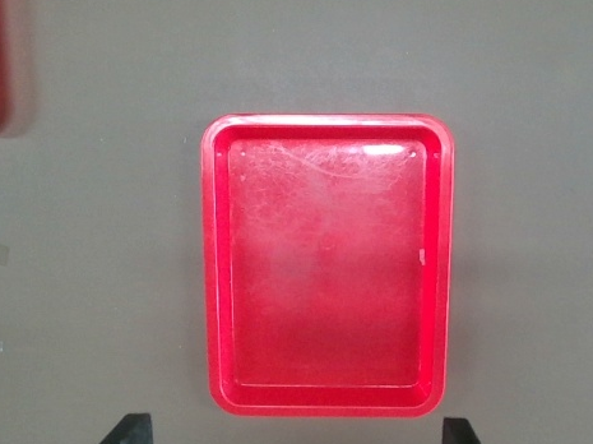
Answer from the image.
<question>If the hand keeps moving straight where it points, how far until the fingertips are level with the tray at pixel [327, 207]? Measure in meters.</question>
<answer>0.395 m.</answer>
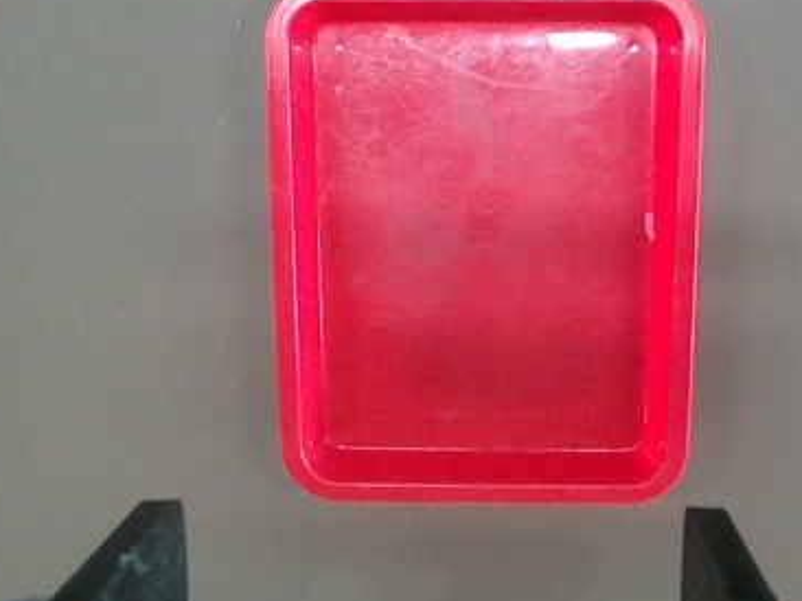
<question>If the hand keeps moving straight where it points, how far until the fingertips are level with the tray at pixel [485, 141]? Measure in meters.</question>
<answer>0.391 m.</answer>
